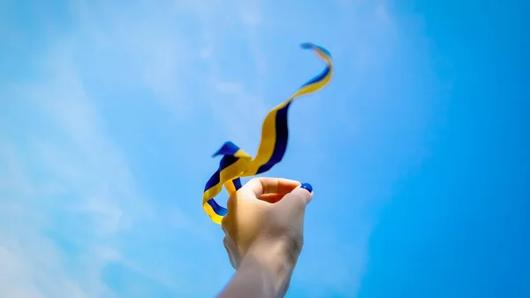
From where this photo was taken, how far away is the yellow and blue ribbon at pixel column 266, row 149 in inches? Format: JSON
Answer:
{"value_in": 21}
